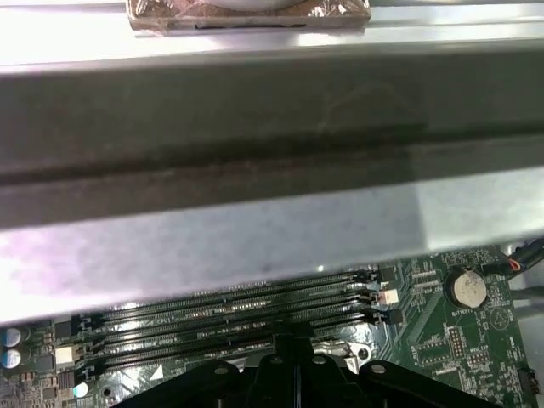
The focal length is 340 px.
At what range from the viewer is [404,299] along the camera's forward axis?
0.607 ft

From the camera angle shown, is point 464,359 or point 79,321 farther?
point 464,359

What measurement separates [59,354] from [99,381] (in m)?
0.03

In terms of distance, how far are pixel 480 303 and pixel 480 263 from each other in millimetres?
23

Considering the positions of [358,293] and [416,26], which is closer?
[358,293]

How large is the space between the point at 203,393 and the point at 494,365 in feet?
0.58

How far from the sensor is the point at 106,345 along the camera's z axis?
15.7 centimetres

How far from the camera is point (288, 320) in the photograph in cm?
17.2

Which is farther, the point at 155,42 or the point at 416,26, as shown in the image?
the point at 416,26

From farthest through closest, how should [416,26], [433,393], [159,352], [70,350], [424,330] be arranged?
[416,26]
[424,330]
[159,352]
[70,350]
[433,393]

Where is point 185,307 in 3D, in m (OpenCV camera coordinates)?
(-0.043, 0.049, 0.167)

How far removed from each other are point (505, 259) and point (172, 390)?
0.590 feet

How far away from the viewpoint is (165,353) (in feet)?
0.53

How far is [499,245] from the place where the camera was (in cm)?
20.9

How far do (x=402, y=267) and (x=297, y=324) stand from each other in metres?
0.07

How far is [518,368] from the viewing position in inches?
7.41

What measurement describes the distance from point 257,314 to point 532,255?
0.18 meters

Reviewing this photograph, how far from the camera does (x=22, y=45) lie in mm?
193

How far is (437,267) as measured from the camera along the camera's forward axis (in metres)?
0.19

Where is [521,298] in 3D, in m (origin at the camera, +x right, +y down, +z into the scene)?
(0.160, 0.058, 0.212)

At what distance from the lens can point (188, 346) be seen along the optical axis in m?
0.16

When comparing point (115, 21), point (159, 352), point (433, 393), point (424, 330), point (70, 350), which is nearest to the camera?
point (433, 393)

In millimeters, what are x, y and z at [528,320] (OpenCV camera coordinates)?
(162, 71, 210)
